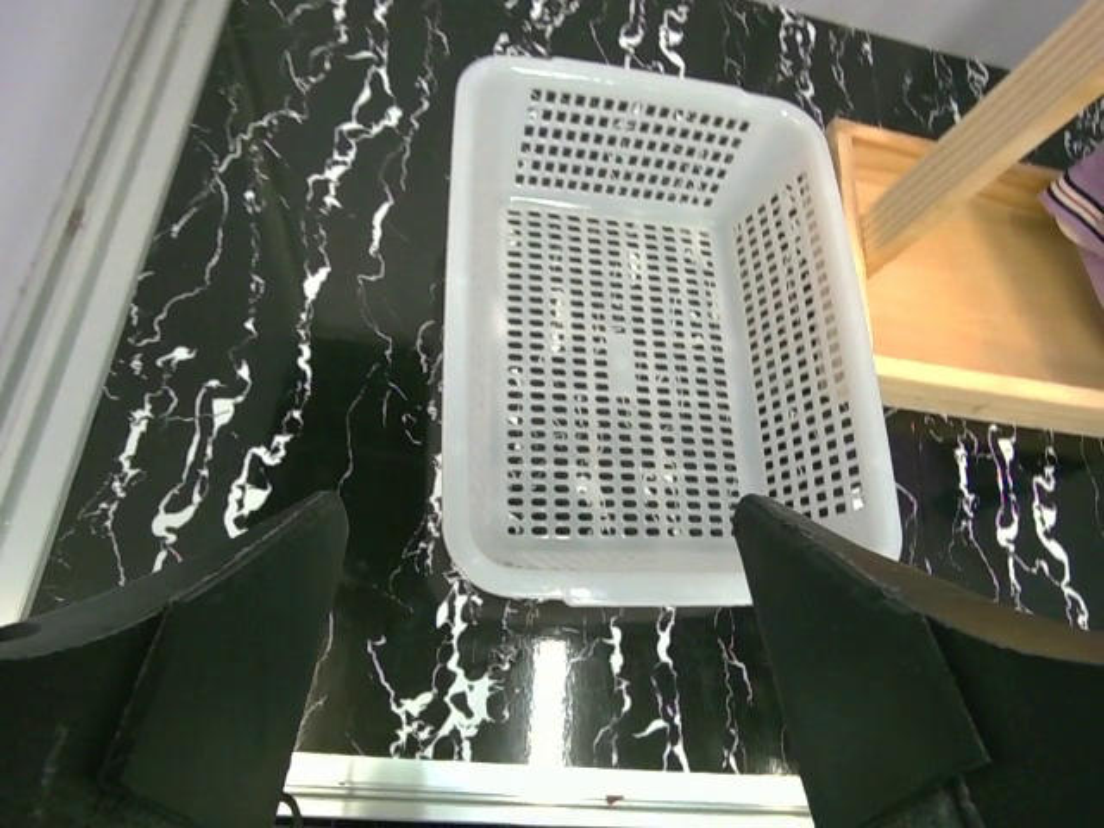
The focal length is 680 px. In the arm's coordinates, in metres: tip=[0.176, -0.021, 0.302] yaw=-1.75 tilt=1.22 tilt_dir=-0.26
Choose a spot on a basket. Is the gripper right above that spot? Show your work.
Basket: at (658, 344)
Going straight down, the gripper lands at: (450, 605)
Error right in the image ≈ 0.145 m
Error up in the image ≈ 0.196 m
Image right, in the arm's axes = (cos(yaw), sin(yaw)) = (cos(-1.75), sin(-1.75)) = (-0.178, -0.984)
Image up, in the arm's axes = (-sin(yaw), cos(yaw)) = (0.984, -0.178)
Move = error right · image right + error up · image up = 0.145 · (-0.178, -0.984) + 0.196 · (0.984, -0.178) = (0.167, -0.178) m
Target = tip + move = (0.176, -0.021) + (0.167, -0.178) = (0.343, -0.199) m
Length of the move = √(0.167² + (-0.178)²) = 0.244 m
Lined up (within 0.02 m)? 0.244 ≥ 0.02, so no
